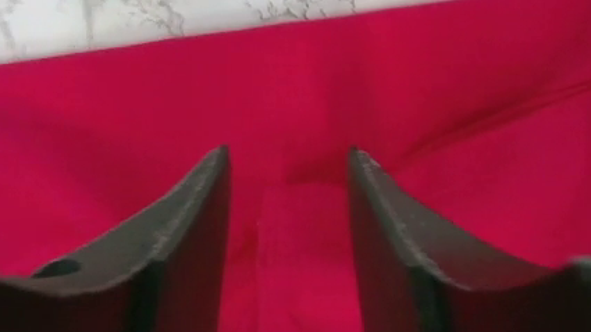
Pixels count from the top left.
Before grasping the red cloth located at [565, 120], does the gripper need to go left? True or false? False.
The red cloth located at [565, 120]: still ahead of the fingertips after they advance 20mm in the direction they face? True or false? True.
